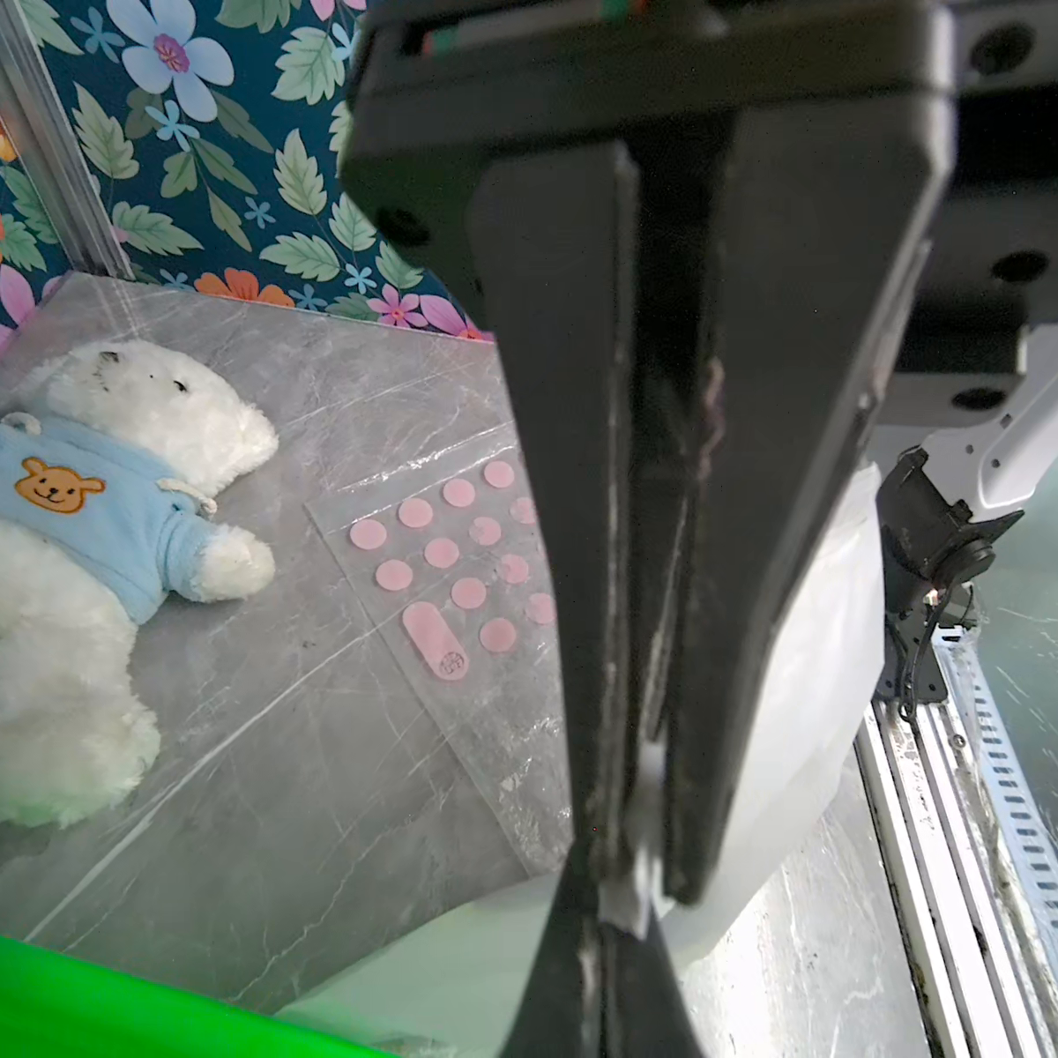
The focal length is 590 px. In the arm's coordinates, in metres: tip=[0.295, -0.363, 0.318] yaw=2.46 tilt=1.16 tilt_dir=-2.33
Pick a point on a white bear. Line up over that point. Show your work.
White bear: pixel (51, 534)
Where the gripper would land: (519, 997)
Gap right in the picture ≈ -0.285 m
Gap up in the picture ≈ 0.189 m
Picture right, in the arm's axes = (cos(yaw), sin(yaw)) = (cos(2.46), sin(2.46)) = (-0.777, 0.630)
Picture up, in the arm's axes = (-sin(yaw), cos(yaw)) = (-0.630, -0.777)
Move = gap right × picture right + gap up × picture up = -0.285 × (-0.777, 0.630) + 0.189 × (-0.630, -0.777) = (0.102, -0.326) m
New position = tip + move = (0.295, -0.363) + (0.102, -0.326) = (0.397, -0.689) m
Distance to move = √(0.102² + (-0.326)²) = 0.342 m
Lined up before moving (within 0.02 m)? 0.342 ≥ 0.02, so no
